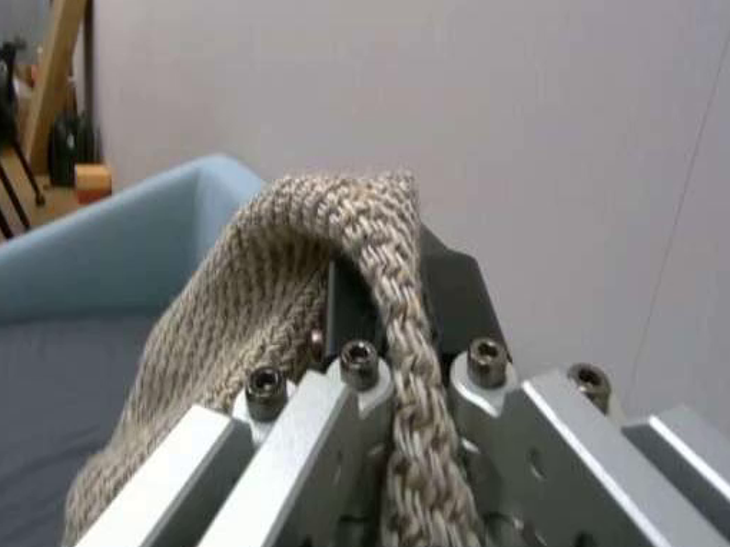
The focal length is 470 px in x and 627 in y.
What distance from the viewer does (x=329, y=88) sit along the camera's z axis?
1022mm

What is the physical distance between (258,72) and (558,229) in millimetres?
941

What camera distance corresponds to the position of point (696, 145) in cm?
50.4

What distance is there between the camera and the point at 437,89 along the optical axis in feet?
2.565

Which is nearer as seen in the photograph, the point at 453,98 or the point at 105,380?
the point at 453,98

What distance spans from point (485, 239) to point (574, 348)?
177mm

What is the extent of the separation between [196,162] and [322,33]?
539mm

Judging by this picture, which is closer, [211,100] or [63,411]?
[63,411]

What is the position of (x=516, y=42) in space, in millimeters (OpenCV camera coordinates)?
(214, -247, 659)

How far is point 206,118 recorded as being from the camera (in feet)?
5.302

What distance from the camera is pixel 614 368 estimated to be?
59.0 centimetres

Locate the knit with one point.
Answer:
(318, 277)

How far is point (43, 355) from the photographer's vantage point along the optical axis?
1.098 metres

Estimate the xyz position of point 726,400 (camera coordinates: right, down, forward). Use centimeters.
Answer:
(38.1, 10.0, 50.4)

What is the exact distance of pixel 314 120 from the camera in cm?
108.0

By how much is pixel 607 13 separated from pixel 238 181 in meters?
0.947

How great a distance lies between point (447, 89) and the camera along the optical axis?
2.510ft

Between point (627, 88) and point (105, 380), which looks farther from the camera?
point (105, 380)
